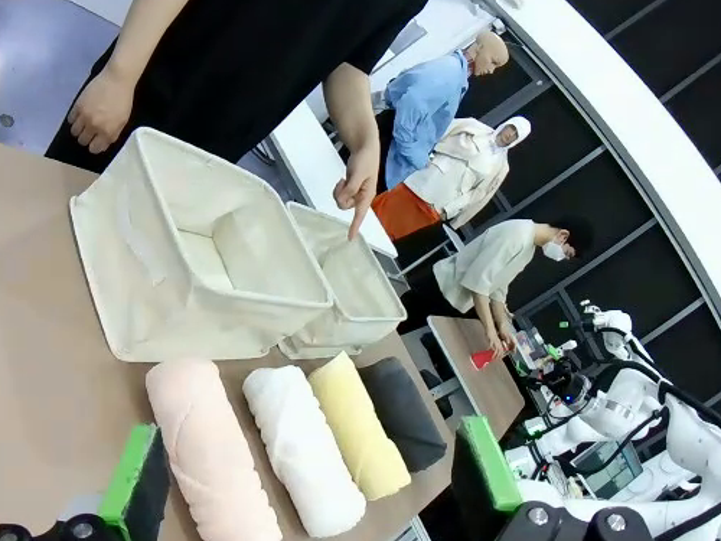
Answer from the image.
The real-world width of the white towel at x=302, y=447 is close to 8.1 centimeters.
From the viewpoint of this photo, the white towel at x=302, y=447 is 58.0 centimeters away.
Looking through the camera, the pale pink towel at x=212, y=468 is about 45.1 centimeters away.
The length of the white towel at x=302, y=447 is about 21.3 centimeters.
